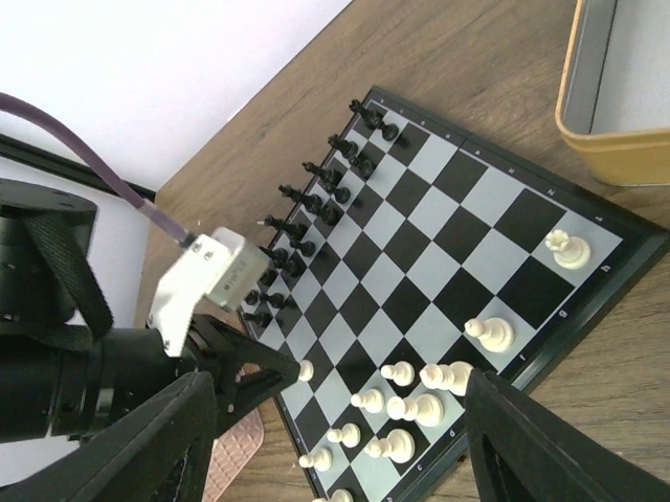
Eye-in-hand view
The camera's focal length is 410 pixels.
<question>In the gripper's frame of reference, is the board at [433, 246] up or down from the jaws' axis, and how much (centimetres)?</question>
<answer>4.8 centimetres down</answer>
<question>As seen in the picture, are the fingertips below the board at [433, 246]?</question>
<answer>yes</answer>
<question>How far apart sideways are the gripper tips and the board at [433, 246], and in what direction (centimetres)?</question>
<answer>6.7 centimetres right</answer>
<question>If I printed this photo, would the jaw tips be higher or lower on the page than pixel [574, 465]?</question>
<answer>higher</answer>
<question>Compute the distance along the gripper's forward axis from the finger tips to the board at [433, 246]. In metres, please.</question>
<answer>0.193 metres</answer>
